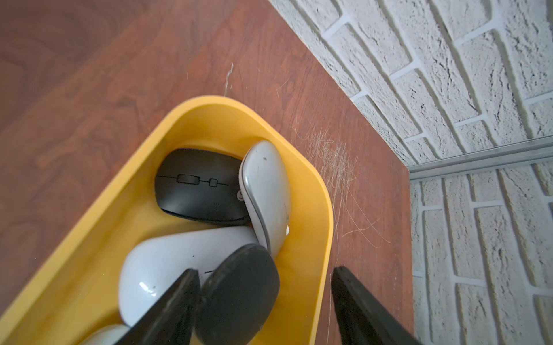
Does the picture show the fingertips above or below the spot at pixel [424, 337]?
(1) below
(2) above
(2)
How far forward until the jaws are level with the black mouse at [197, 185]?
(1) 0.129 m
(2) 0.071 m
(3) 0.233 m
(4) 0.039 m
(2)
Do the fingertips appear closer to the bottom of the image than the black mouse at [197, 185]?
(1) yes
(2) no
(1)
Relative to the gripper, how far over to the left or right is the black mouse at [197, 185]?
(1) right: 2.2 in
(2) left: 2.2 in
(2)
